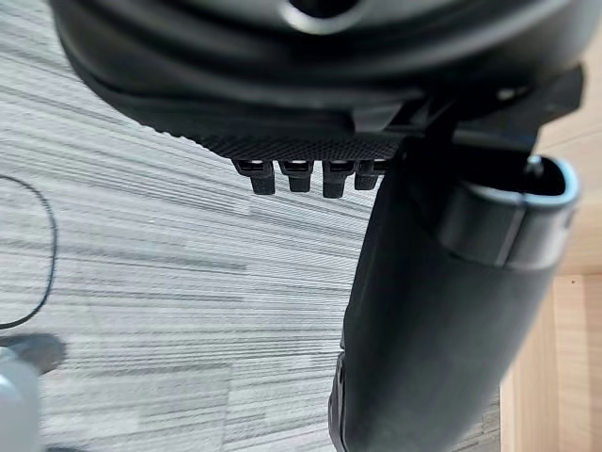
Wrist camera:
Which is closer: point column 398, row 257, point column 115, row 403?

point column 398, row 257

depth of point column 33, row 289
Answer in mm.

456

What's the depth of point column 220, row 242 in this frame? Answer in mm.

614

Check whether the distance from the camera to point column 67, row 425 exceeds 200 millimetres. Return a boolean.

True

Distance from point column 115, row 403 to point column 144, row 196? Answer in mm.

376

Checking: how far is point column 144, row 196 from my camera right now? Answer in mm.

552

